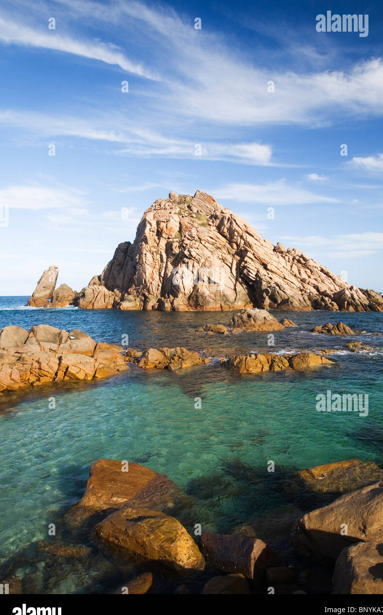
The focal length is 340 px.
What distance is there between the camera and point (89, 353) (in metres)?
29.8

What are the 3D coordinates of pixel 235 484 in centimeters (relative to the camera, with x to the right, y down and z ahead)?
(153, 613, 1180)

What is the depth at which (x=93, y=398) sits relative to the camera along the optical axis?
21.5m

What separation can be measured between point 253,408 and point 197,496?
842 cm

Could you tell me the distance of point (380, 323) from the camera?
5403cm

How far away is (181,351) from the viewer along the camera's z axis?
30.5 m

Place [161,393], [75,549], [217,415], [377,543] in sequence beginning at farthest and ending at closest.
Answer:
[161,393], [217,415], [75,549], [377,543]

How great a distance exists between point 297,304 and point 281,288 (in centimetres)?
528

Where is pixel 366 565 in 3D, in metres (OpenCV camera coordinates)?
(3.25, 4.81, 6.35)

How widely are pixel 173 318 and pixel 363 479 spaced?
55.5 metres

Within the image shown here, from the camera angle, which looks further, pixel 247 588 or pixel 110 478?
pixel 110 478

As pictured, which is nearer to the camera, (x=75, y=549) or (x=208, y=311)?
(x=75, y=549)

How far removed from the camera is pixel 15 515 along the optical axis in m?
10.7

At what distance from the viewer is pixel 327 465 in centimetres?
1224

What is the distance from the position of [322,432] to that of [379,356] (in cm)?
1827

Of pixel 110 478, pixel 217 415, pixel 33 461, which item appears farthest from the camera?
pixel 217 415

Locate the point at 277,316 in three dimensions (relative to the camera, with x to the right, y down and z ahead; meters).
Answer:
(16.49, 1.84, 65.03)

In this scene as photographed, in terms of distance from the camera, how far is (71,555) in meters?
8.88

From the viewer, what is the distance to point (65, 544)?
931 cm

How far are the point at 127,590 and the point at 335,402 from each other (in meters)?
15.6

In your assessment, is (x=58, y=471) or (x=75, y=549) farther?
(x=58, y=471)

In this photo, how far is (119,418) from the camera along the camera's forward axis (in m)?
18.2
